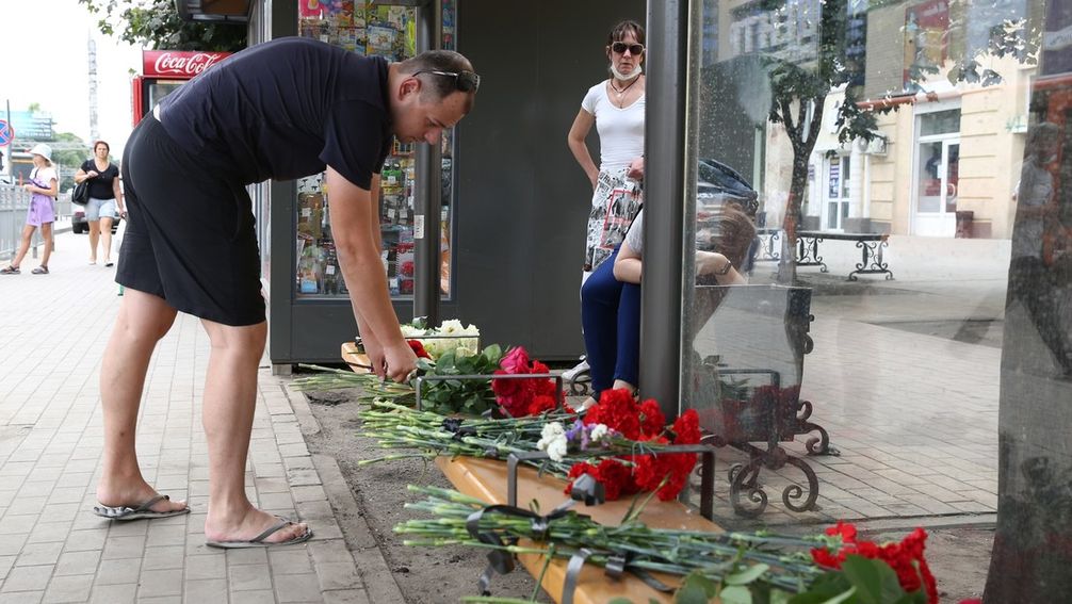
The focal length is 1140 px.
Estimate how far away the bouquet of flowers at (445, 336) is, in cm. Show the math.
Opposite edges: (402, 333), (479, 335)
True span ≈ 35.0 cm
Apparent span = √((479 − 402)² + (335 − 333)²) = 77 px
Depth = focal length × true span / apparent span = 1140 × 35.0 / 77 = 518.2 cm
